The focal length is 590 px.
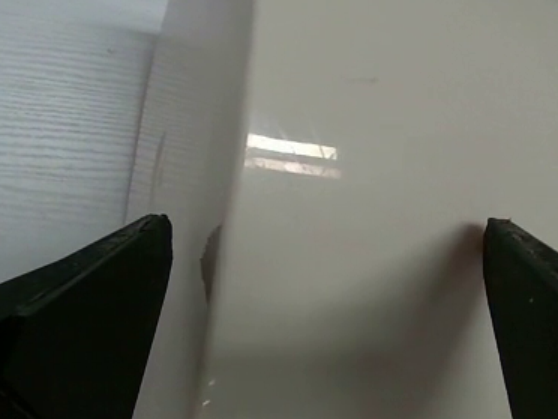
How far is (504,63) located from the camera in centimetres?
15.5

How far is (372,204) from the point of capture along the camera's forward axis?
0.14 meters

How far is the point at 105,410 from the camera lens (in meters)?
0.12

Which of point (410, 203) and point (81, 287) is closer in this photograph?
point (81, 287)

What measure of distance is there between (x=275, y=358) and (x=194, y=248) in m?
0.03

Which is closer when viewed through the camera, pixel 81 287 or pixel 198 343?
pixel 81 287

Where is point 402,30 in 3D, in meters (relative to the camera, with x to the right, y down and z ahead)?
(0.032, -0.046, 0.146)

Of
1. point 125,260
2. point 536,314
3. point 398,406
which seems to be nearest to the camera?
point 536,314

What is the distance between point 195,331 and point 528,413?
0.236 feet

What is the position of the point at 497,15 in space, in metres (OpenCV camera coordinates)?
(0.063, -0.056, 0.160)

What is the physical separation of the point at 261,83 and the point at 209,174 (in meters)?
0.03

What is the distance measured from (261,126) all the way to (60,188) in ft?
0.82

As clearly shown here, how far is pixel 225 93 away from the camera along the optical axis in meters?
0.14

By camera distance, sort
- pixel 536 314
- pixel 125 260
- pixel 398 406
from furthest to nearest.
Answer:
pixel 398 406 → pixel 125 260 → pixel 536 314

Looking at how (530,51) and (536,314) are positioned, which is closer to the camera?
(536,314)

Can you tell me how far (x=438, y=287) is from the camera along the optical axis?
14.5cm

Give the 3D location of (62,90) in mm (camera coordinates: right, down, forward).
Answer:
(-124, -69, 349)

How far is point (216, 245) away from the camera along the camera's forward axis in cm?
13.0

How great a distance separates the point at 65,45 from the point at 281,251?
0.892ft

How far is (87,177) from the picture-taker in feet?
1.16

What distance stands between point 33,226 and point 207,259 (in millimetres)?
241

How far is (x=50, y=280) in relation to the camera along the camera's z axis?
0.10m

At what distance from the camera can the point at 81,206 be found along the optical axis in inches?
13.90
